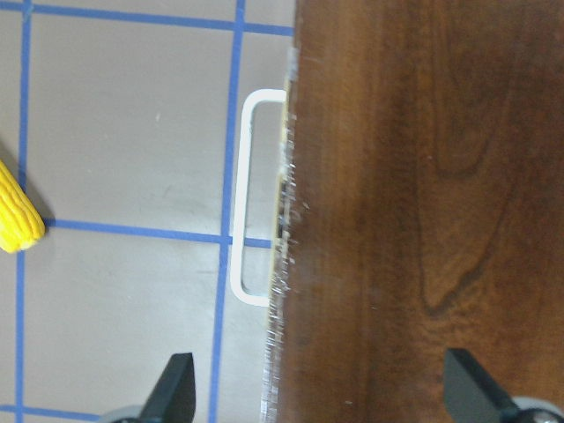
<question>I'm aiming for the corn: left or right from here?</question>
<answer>left</answer>
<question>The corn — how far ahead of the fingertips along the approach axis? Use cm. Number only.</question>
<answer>28.2</answer>
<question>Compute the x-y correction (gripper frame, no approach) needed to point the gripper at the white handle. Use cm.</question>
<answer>4.1 to the left, 15.4 up</answer>
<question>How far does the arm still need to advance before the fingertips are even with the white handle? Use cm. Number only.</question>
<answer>32.0</answer>
